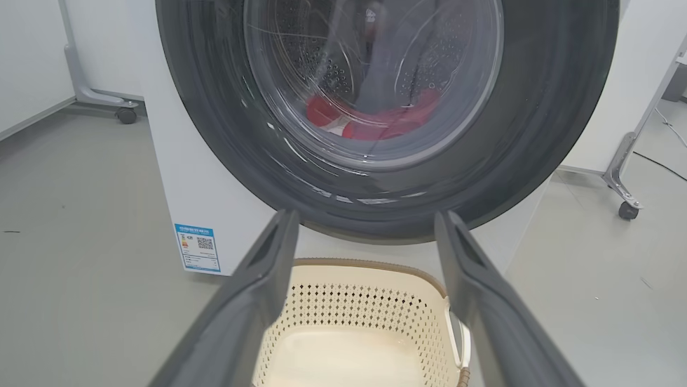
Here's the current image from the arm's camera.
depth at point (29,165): 0.94 m
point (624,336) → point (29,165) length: 1.47 m
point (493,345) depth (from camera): 0.06 m
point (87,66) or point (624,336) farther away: point (87,66)
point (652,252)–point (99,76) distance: 1.73 m
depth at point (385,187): 0.46 m
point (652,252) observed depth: 0.88 m
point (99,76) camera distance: 1.12 m
